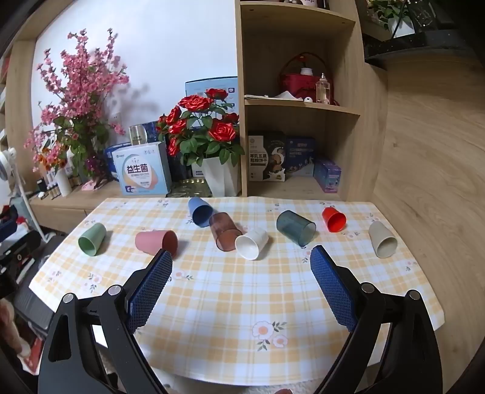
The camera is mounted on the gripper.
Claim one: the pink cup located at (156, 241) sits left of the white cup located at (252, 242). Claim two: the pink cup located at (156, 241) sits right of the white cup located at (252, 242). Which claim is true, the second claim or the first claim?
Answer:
the first claim
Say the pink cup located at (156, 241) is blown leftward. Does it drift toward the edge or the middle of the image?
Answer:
the edge
